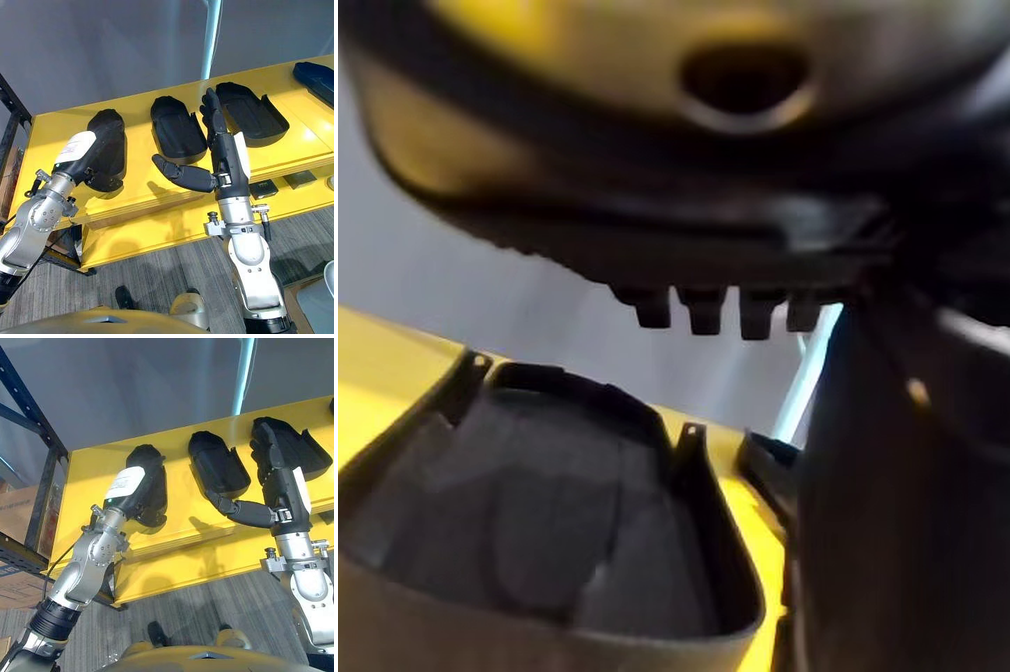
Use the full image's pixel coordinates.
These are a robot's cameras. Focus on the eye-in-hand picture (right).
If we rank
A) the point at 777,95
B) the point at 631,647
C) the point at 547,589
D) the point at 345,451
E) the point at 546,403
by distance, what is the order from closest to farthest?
the point at 777,95 → the point at 631,647 → the point at 547,589 → the point at 345,451 → the point at 546,403

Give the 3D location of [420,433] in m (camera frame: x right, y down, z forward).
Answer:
(-0.100, 0.039, 0.179)

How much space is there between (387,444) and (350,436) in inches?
2.60

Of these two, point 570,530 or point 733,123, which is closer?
point 733,123

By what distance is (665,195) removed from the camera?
0.053 m

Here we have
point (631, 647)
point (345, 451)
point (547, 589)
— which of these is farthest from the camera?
point (345, 451)

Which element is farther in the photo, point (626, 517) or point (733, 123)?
point (626, 517)

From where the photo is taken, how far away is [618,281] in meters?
0.075

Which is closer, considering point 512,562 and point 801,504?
point 801,504

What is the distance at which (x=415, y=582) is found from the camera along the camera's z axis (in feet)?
0.408

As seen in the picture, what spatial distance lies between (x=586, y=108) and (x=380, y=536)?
144 mm

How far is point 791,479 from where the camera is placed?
29.9 cm

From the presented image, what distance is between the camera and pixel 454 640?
0.274 ft

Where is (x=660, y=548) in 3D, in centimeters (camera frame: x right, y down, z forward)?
(-0.5, 8.8, 17.2)

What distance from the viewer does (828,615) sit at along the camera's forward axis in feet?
0.185

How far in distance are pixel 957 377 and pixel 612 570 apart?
0.151 m

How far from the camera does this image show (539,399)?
0.309 m

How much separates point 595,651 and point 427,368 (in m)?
0.269

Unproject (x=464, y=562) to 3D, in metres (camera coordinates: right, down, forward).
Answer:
(-0.067, 0.073, 0.140)

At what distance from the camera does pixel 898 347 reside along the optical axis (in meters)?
0.047

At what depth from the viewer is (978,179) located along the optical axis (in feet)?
0.148

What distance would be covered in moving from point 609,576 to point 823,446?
12.6cm

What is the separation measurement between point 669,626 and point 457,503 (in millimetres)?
94
